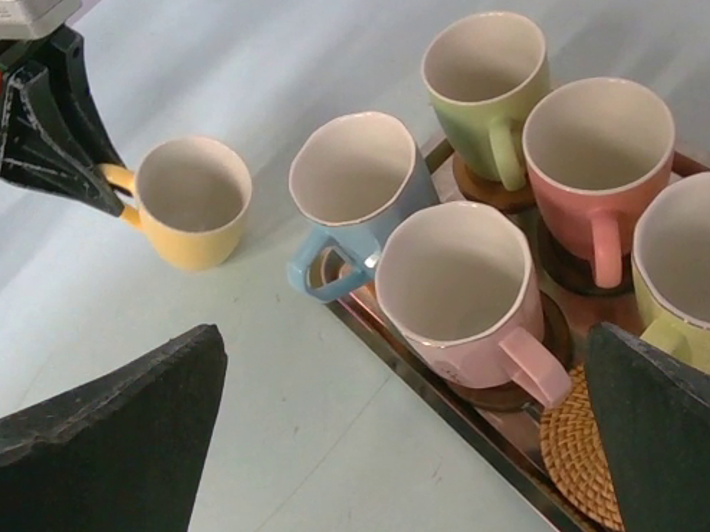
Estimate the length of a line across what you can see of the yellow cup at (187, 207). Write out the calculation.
Physical size ≈ 10.2 cm
Opposite edges: (165, 142), (208, 267)
Size in pixels = √((208 − 165)² + (267 − 142)²) = 132 px
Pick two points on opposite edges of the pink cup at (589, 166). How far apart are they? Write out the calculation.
Physical size ≈ 10.1 cm
Opposite edges: (555, 238), (630, 83)
Size in pixels = √((630 − 555)² + (238 − 83)²) = 172 px
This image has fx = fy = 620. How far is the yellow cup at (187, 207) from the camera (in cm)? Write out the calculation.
Distance from the camera = focal length × physical size / size in pixels = 620 × 10.2 / 132 = 47.9 cm
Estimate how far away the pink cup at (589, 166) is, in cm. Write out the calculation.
Distance from the camera = focal length × physical size / size in pixels = 620 × 10.1 / 172 = 36.4 cm
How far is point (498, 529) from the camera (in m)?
0.364
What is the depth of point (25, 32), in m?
0.337
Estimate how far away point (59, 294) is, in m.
0.566
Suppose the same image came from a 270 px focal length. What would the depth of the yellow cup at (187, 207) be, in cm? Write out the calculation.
Distance from the camera = focal length × physical size / size in pixels = 270 × 10.2 / 132 = 20.9 cm
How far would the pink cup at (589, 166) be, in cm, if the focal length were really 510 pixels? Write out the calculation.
Distance from the camera = focal length × physical size / size in pixels = 510 × 10.1 / 172 = 29.9 cm
